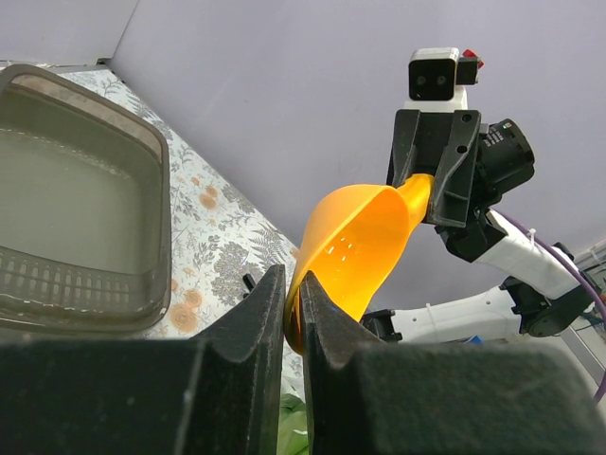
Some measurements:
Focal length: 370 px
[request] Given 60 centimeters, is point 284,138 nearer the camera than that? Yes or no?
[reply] No.
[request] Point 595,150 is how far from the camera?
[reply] Approx. 67.9 centimeters.
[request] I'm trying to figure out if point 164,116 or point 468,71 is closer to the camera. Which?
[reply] Point 468,71.
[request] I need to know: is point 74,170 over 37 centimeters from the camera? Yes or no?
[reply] Yes.
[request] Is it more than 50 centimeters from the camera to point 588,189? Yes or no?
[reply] Yes.
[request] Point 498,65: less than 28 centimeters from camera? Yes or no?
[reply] No.
